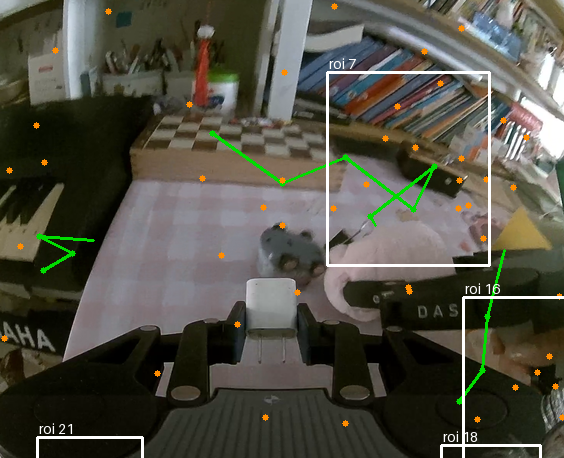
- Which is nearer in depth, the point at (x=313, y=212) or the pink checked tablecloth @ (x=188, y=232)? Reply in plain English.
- The pink checked tablecloth @ (x=188, y=232) is closer to the camera.
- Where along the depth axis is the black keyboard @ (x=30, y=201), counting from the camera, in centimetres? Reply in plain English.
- Maybe 25.4cm.
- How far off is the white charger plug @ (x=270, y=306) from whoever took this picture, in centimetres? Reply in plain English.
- Roughly 12.9cm from the viewpoint.
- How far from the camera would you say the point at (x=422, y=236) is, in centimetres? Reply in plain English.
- Its depth is about 20.5cm.
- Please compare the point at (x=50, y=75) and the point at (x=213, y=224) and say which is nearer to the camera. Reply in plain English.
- Going with the point at (x=213, y=224).
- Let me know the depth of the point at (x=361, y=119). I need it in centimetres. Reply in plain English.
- It's 57.4cm away.
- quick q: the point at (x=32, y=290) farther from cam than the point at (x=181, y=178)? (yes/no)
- No.
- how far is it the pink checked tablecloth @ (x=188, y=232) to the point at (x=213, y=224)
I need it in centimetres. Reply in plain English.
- Roughly 3.0cm in a straight line.
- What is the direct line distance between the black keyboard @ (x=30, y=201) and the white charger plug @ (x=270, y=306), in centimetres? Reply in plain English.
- Roughly 33.7cm in a straight line.
